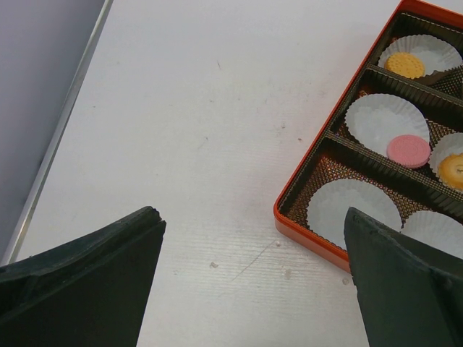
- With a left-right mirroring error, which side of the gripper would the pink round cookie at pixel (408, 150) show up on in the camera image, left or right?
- Left
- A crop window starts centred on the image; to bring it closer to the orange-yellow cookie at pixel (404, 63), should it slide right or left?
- Right
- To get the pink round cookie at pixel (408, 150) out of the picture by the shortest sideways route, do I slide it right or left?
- Right
